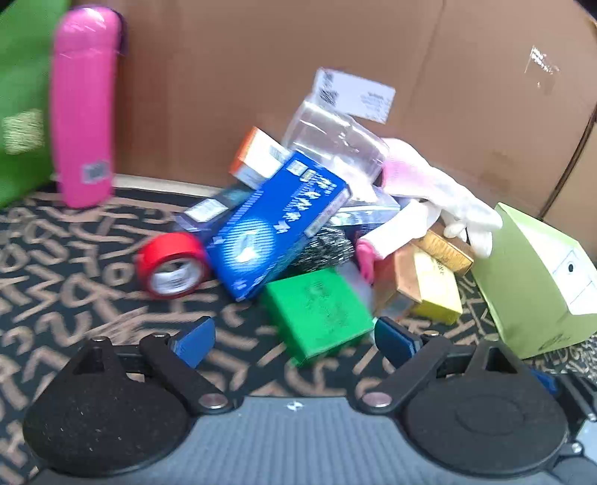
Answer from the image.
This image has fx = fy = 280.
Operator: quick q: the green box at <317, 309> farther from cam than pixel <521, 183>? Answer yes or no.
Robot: no
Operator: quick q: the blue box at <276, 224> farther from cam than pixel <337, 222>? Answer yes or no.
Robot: no
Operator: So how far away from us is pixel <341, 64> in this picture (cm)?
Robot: roughly 21.5 centimetres
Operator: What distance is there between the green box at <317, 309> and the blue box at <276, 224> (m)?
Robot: roughly 0.065 metres
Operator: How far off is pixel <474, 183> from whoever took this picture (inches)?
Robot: roughly 12.0 inches
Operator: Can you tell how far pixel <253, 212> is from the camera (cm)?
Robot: roughly 19.9 centimetres
